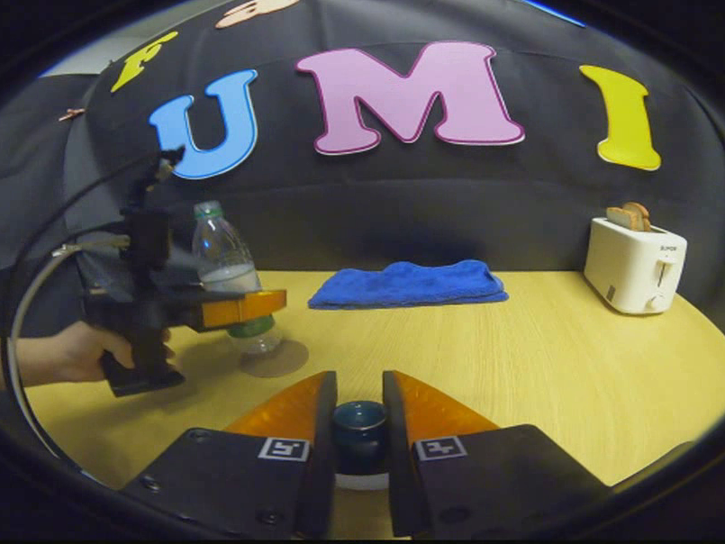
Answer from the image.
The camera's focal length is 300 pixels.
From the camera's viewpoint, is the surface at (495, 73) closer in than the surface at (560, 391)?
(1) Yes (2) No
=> 2
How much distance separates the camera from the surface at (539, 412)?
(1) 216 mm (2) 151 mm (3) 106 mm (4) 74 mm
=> 1
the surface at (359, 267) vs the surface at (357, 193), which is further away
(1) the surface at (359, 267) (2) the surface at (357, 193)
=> 1
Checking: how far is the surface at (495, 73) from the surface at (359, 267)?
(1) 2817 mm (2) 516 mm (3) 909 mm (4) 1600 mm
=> 2
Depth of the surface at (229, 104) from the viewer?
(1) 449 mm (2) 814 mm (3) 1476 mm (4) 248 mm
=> 1
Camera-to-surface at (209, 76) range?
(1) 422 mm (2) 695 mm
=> 1
